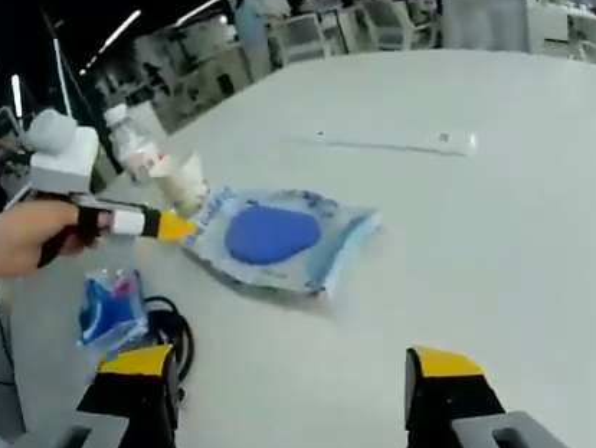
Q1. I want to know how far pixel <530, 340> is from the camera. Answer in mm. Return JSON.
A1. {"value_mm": 150}

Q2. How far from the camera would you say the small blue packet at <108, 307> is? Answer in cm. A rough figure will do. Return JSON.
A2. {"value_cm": 25}

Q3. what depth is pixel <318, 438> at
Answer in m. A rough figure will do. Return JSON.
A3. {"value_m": 0.15}

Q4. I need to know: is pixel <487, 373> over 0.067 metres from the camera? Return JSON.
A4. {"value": true}

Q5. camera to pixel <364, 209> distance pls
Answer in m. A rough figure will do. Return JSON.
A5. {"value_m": 0.29}

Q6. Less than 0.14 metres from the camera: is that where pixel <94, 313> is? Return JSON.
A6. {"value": false}

